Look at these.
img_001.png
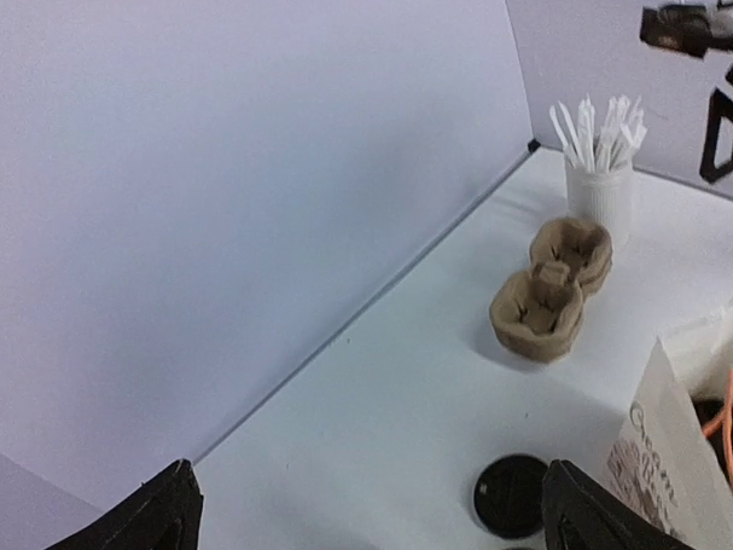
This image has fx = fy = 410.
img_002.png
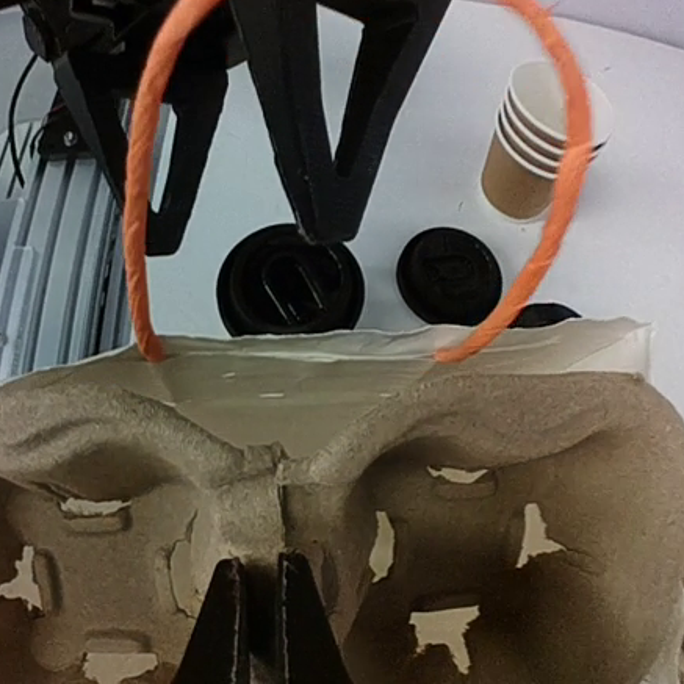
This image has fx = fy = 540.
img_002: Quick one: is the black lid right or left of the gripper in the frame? right
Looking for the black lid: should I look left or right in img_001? right
